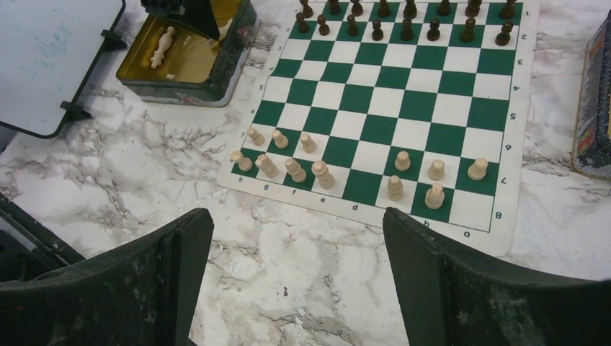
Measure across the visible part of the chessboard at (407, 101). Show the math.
Physical size ≈ 33.4 cm
Opposite edges: (265, 66), (525, 130)
Size in pixels = √((525 - 265)² + (130 - 66)²) = 268 px
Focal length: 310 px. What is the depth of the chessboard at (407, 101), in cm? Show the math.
Depth = focal length × physical size / size in pixels = 310 × 33.4 / 268 = 38.6 cm
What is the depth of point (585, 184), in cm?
29.0
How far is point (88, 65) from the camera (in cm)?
52.7
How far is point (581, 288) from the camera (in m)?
0.043
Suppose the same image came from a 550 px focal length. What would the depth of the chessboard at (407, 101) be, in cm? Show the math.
Depth = focal length × physical size / size in pixels = 550 × 33.4 / 268 = 68.5 cm
